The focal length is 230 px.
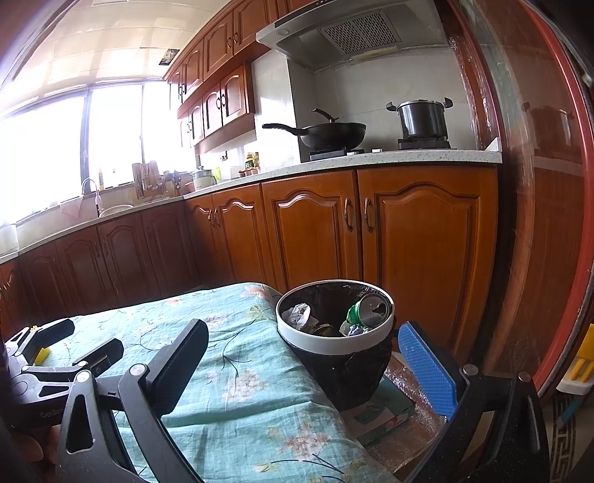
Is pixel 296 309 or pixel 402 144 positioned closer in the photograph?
pixel 296 309

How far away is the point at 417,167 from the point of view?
0.57 meters

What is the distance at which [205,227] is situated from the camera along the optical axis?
1421mm

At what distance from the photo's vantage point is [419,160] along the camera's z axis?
0.53 metres

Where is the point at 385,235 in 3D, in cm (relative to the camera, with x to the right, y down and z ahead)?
(27.1, -6.1, 70.7)

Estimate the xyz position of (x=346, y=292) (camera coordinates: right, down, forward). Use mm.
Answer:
(91, 79, 463)

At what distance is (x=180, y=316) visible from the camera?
1.458 ft

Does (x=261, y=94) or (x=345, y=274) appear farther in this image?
(x=261, y=94)

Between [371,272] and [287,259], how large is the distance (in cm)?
39.8

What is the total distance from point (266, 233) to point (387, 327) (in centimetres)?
82.1

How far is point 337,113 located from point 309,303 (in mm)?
1216

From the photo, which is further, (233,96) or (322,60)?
(233,96)

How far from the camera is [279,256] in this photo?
1.05m

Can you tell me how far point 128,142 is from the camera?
1563 millimetres

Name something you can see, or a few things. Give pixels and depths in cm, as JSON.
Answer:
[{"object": "flat box", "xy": [379, 409], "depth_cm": 38.6}, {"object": "crushed green can", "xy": [368, 310], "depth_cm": 33.2}]

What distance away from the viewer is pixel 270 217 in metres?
1.00

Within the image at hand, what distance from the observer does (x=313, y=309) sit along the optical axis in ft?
1.50

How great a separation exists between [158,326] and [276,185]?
2.318 ft
